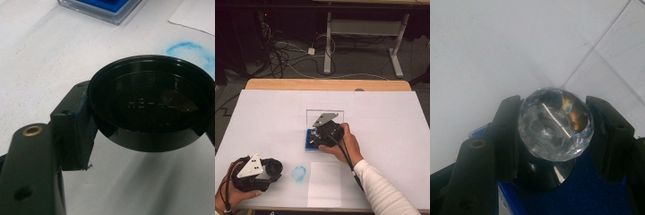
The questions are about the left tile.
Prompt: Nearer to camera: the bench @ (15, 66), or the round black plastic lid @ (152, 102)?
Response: the round black plastic lid

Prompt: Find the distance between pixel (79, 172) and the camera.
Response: 13 centimetres

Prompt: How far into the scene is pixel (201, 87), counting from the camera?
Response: 9 centimetres

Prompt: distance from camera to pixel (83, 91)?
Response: 10 centimetres

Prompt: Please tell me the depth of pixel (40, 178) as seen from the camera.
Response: 6 centimetres

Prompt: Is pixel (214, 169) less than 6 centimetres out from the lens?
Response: no

